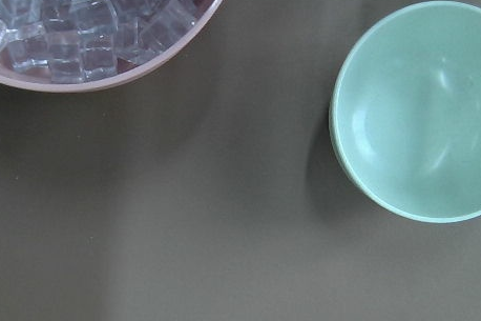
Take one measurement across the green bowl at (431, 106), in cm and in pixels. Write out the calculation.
Actual span ~ 13.4 cm
Edges: (430, 2), (430, 221)
Apparent span = 221 - 2 = 219 px
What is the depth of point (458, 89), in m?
0.34
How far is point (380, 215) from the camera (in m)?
0.36
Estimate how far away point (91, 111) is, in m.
0.34
